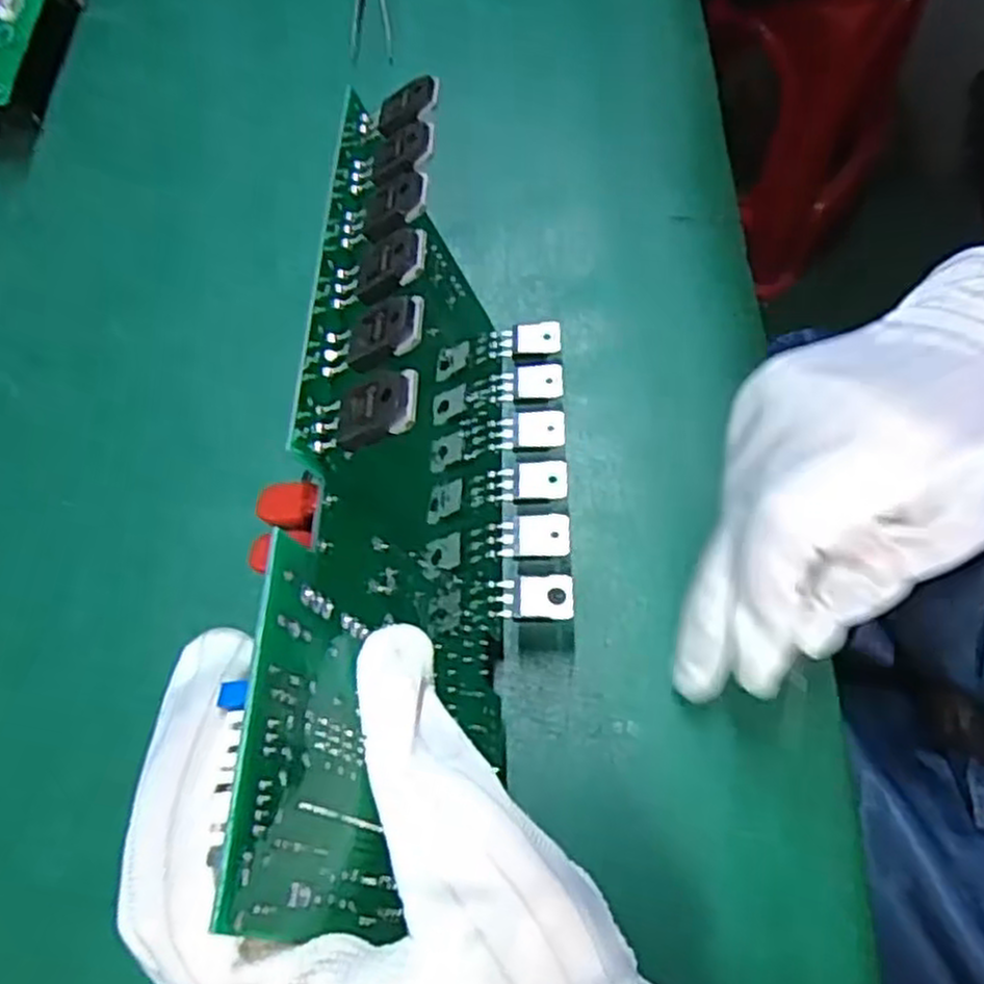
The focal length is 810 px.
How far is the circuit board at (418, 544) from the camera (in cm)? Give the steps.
Endpoints: (435, 75), (299, 942)
Real size ≈ 25.8 cm
Size in the image = sqrt((435 - 299)^2 + (942 - 75)^2) = 878 px
Depth = focal length * real size / size in the image = 810 * 25.8 / 878 = 23.8 cm
